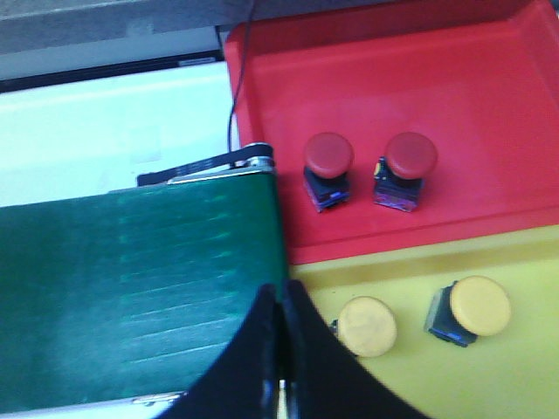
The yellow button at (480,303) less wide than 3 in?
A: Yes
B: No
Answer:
A
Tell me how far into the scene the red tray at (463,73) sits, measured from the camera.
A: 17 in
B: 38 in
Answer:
A
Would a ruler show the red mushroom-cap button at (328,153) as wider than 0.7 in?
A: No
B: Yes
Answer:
B
